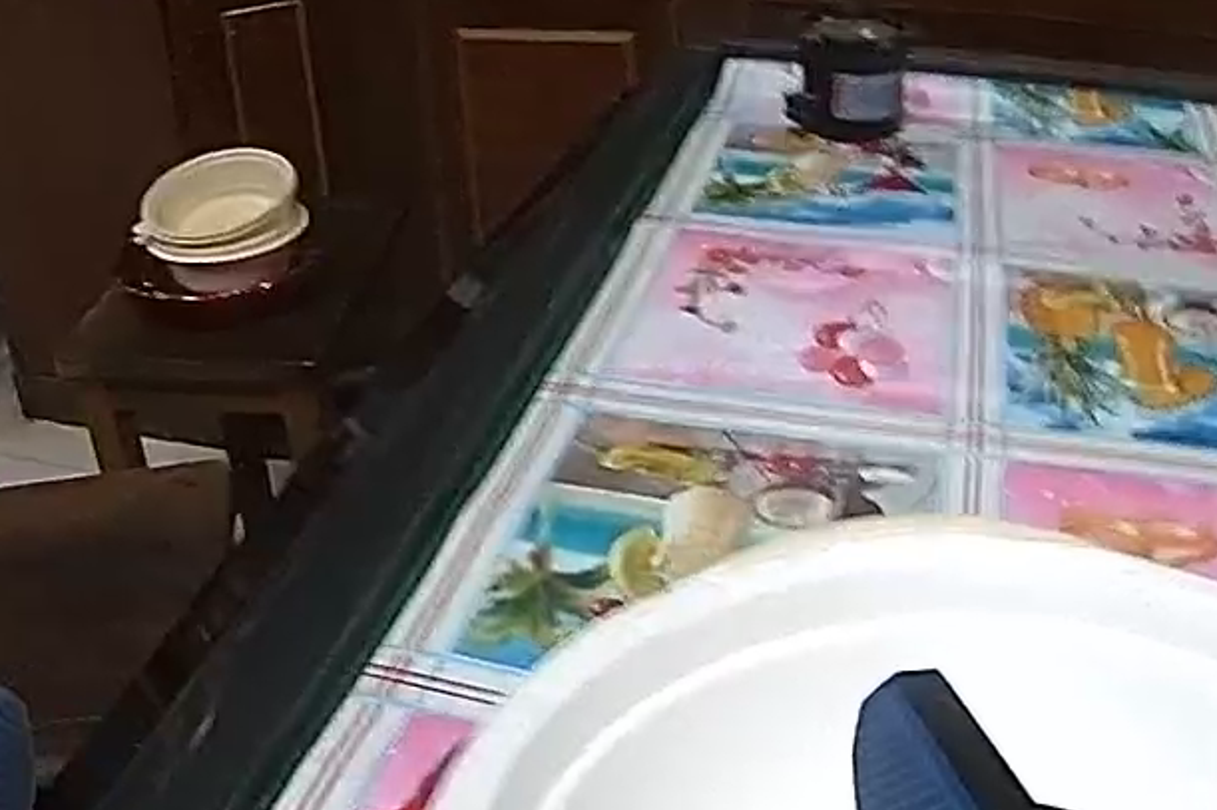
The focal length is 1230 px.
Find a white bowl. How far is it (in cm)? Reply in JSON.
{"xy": [228, 194], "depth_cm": 109.2}
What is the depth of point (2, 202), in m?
1.652
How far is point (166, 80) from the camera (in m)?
1.461
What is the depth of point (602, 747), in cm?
15.5
